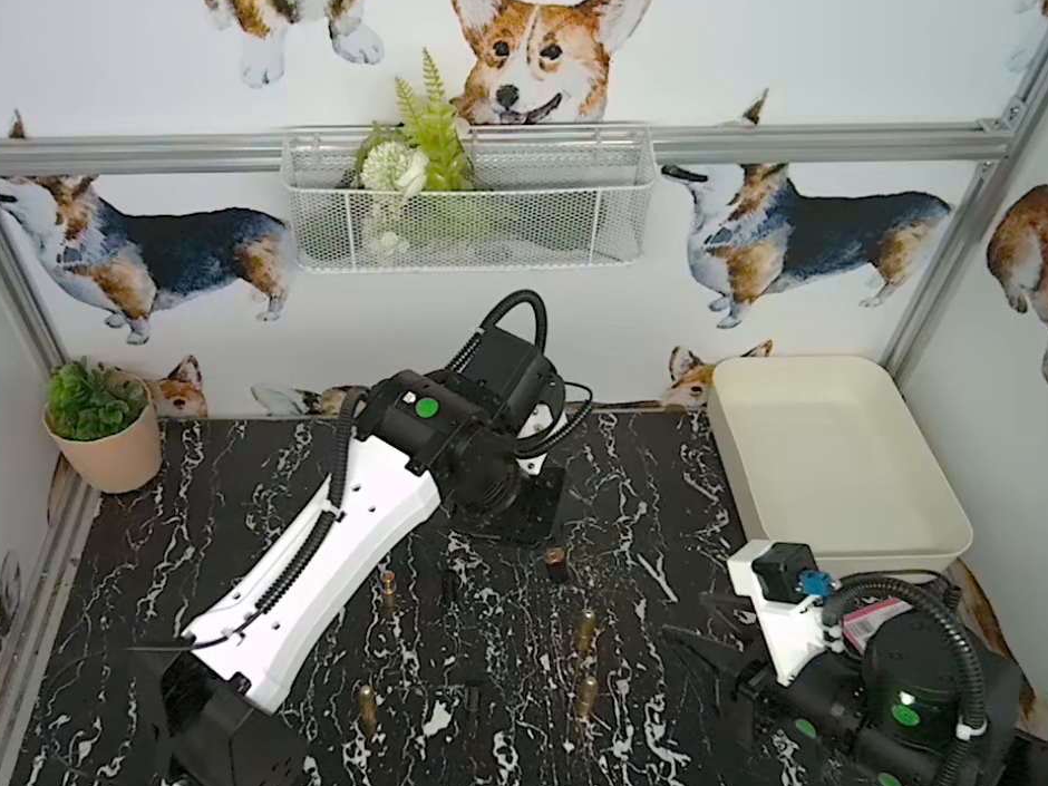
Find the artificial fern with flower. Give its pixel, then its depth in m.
(420, 153), 0.832 m
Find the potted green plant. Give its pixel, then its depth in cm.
(103, 416), 105.5 cm
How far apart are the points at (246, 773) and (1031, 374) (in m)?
0.956
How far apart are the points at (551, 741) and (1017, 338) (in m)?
0.720
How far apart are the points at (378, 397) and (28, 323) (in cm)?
74.6
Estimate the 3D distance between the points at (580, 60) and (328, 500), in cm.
63.9
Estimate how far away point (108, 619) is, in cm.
102.2
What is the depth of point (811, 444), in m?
1.113
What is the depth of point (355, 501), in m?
0.529
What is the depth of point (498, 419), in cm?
62.9
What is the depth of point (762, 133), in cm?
95.4
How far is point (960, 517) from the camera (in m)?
1.024
